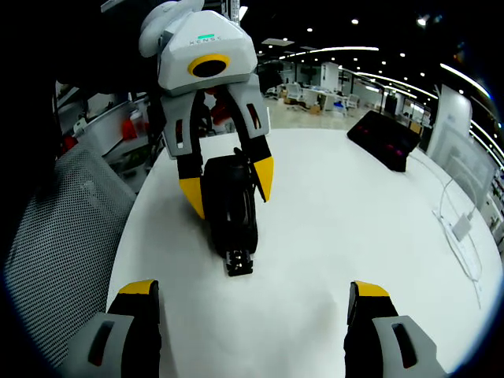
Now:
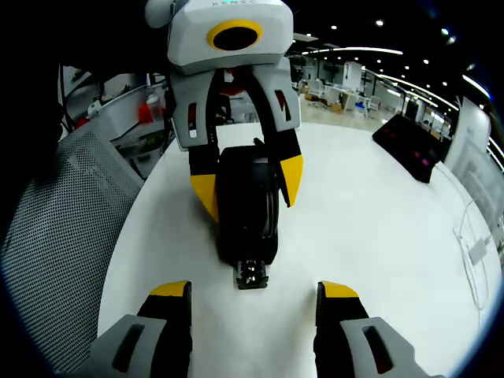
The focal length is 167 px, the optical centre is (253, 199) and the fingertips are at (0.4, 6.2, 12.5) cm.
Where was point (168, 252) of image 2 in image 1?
[165, 252]
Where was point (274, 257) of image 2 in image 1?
[256, 246]
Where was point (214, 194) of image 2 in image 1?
[200, 195]
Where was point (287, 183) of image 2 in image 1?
[260, 181]
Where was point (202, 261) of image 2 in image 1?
[195, 257]
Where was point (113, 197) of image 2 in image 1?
[110, 210]
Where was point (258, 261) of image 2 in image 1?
[244, 251]
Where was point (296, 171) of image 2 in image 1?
[268, 170]
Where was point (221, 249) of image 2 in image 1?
[211, 245]
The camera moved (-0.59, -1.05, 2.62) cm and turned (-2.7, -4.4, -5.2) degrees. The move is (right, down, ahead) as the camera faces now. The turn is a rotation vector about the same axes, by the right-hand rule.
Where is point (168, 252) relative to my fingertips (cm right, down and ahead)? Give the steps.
Match in image 1: (165, 252)
Lens distortion: significant, but it mostly cancels in the depth
Corrected for the turn = (165, 252) rotated by (2.7, 4.4, 5.2) degrees = (178, 235)
Shift in y = 235 - 252 = -17 px
Pixels from centre = 235 - 199 = 36 px
Depth = (focal length * move down - pixels from centre * move ahead) / shift = (167 * (-1.05) - 36 * 2.62) / (-17) = (-175.35 - 94.32) / (-17) = -269.67 / (-17) = 15.9 cm
Right of the camera ≈ -9.3 cm
Down from the camera ≈ 5.7 cm
Offset = (right, down, depth) - fingertips = (-9.3, 5.7, 15.9) - (0.4, 6.2, 12.5) = (-9.7, -0.5, 3.4) cm
Between the fingers? no
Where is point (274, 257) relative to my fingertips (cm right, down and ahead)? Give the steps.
Match in image 1: (256, 246)
Lens distortion: too large to triangulate
Depth by eye ≈ 13.4 cm
Right of the camera ≈ 1.8 cm
Down from the camera ≈ 4.9 cm
Offset = (right, down, depth) - fingertips = (1.8, 4.9, 13.4) - (0.4, 6.2, 12.5) = (1.4, -1.3, 0.9) cm
Between the fingers? maybe
